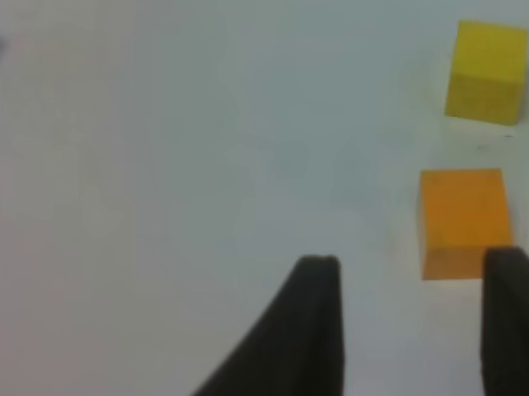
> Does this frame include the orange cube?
yep
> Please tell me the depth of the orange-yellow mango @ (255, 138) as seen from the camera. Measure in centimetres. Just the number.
not visible
